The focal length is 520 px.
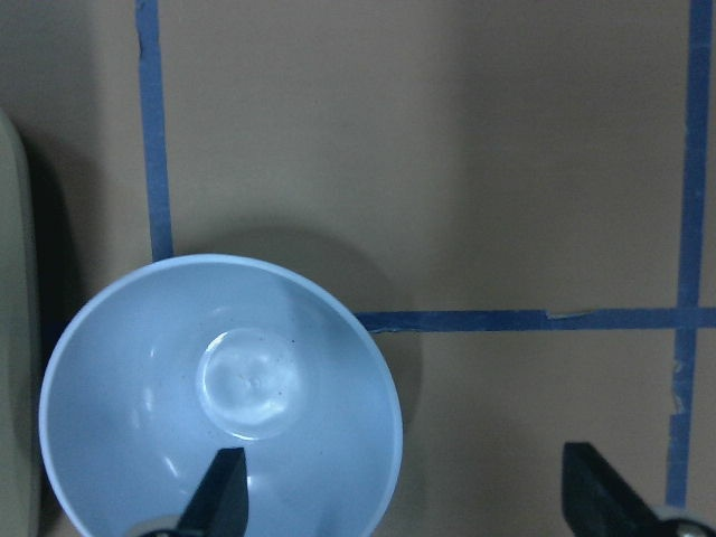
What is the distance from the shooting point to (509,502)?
9.81 inches

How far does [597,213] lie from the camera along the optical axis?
0.230 meters

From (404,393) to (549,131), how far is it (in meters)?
0.135

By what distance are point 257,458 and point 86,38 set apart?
20.2 cm

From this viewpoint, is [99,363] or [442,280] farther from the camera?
[442,280]

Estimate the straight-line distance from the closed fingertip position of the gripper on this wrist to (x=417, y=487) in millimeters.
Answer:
102

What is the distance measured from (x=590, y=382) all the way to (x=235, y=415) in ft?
0.544

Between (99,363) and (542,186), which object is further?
(542,186)

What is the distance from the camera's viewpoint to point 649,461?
245 millimetres

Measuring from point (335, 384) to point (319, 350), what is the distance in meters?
0.016

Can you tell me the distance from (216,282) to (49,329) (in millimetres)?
98

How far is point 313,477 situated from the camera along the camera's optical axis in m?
0.230

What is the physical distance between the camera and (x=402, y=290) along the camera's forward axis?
237 mm

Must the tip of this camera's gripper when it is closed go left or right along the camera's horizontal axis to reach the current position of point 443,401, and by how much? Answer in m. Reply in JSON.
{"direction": "right", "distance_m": 0.026}

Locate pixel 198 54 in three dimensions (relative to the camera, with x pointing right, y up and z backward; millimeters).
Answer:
(-71, 94, -225)

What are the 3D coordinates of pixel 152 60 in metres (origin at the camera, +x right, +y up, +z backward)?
(-0.091, 0.092, -0.226)

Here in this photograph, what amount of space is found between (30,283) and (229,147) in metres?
0.103

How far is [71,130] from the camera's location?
23.1cm

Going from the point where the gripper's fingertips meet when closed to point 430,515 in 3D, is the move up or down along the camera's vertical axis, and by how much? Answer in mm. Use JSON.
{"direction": "down", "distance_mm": 61}

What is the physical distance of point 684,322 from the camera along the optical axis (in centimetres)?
23.6

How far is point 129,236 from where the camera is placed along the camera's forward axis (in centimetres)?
23.6

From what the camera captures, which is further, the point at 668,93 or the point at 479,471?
the point at 479,471

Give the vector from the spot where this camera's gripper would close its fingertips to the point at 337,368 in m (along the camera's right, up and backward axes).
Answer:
(-0.023, 0.015, -0.066)

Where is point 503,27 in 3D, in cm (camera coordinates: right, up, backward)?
(6.1, 10.4, -22.1)

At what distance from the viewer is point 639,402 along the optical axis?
24.1 centimetres
